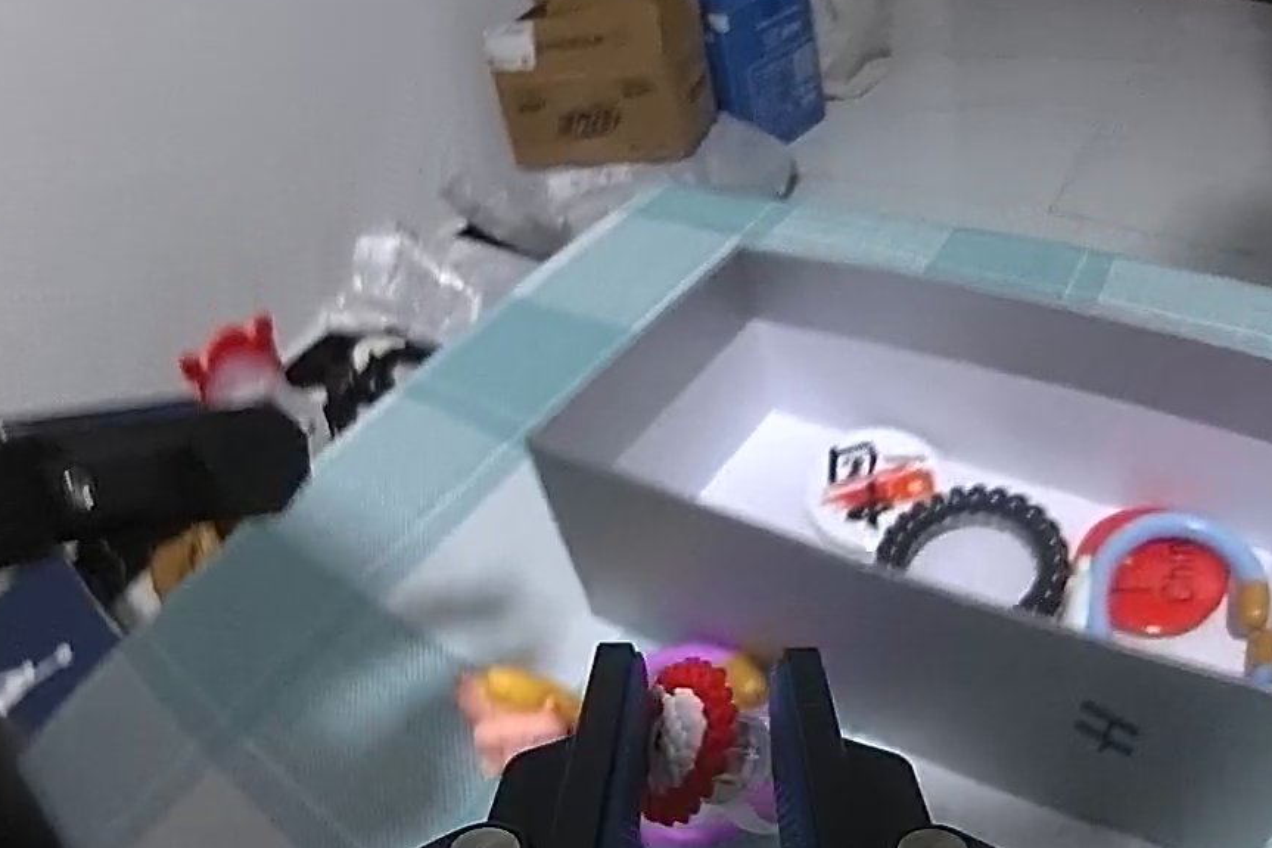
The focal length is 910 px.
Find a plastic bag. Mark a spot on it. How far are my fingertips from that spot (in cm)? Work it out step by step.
Where the fingertips would meet: pixel (718, 687), depth ~ 12.9 cm
Plastic bag: pixel (537, 214), depth ~ 114.1 cm
Ahead = object depth - fingertip depth = 114.1 - 12.9 = 101.2 cm
Right of the fingertips ~ -22.7 cm
Down from the fingertips ~ -32.4 cm
Straight-line distance = sqrt(ahead**2 + right**2 + down**2) = sqrt(101.2**2 + (-22.7)**2 + (-32.4)**2) = 108.7 cm
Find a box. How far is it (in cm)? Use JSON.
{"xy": [1126, 407], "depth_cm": 21.4}
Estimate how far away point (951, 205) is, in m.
1.223
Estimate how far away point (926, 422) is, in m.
0.257
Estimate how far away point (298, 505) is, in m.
0.296
